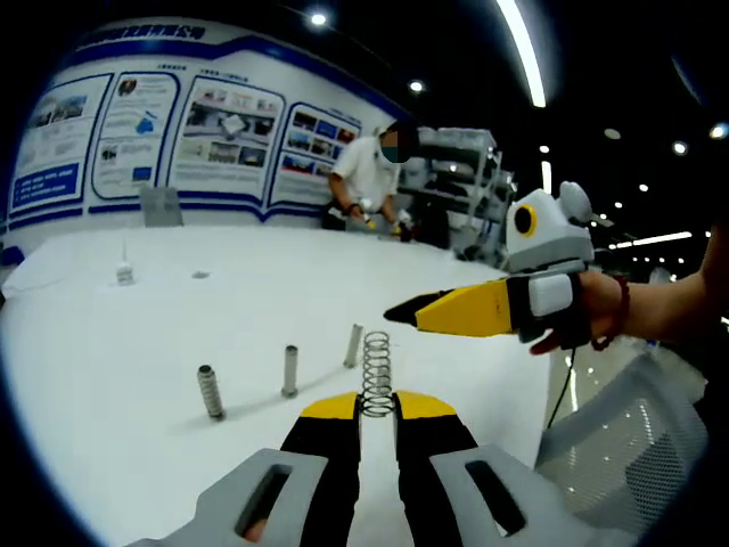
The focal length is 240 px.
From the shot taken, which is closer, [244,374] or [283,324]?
[244,374]

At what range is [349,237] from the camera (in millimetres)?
1276

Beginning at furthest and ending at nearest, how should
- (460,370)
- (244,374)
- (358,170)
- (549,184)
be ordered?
(549,184)
(358,170)
(460,370)
(244,374)

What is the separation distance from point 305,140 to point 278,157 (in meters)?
0.348

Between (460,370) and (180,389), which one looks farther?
(460,370)

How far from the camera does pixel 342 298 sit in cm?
48.7

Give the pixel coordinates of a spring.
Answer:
[376,367]

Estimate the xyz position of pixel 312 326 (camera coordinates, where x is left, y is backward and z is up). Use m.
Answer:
(0.088, -0.357, -0.072)

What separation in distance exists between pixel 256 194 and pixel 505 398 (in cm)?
235.6

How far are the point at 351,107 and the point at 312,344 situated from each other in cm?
286.7

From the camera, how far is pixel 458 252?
4.825 feet

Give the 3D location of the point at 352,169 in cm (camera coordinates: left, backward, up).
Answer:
(11.4, -144.7, 71.1)

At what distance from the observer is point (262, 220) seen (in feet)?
7.094

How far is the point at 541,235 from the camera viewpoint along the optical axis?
0.153m

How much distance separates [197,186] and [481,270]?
2241mm

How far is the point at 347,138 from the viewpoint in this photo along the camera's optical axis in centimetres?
245.1

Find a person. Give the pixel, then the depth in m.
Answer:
[371, 177], 1.510 m

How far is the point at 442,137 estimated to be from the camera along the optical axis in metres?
2.214

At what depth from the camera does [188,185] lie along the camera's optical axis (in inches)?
58.34
